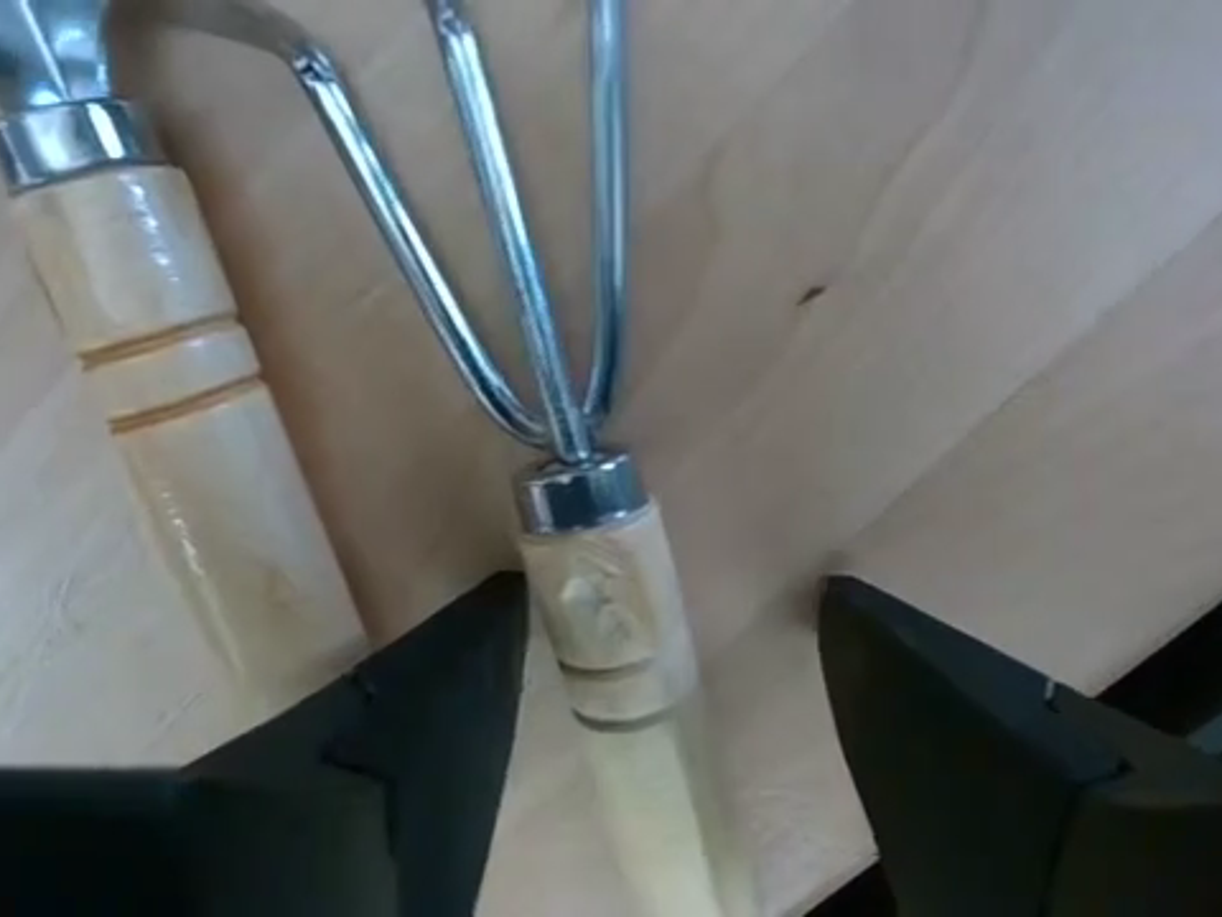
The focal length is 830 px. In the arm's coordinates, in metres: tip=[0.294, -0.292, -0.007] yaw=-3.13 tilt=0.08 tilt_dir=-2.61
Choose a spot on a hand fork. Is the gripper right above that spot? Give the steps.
Hand fork: pixel (599, 599)
Where the gripper would land: (669, 610)
Gap right in the image ≈ -0.011 m
Gap up in the image ≈ 0.008 m
Image right, in the arm's axes = (cos(yaw), sin(yaw)) = (cos(-3.13), sin(-3.13)) = (-1.000, -0.012)
Image up, in the arm's axes = (-sin(yaw), cos(yaw)) = (0.012, -1.000)
Move = gap right × image right + gap up × image up = -0.011 × (-1.000, -0.012) + 0.008 × (0.012, -1.000) = (0.011, -0.008) m
New position = tip + move = (0.294, -0.292) + (0.011, -0.008) = (0.305, -0.300) m
Distance to move = √(0.011² + (-0.008)²) = 0.014 m
Lined up (within 0.02 m)? 0.014 < 0.02, so yes
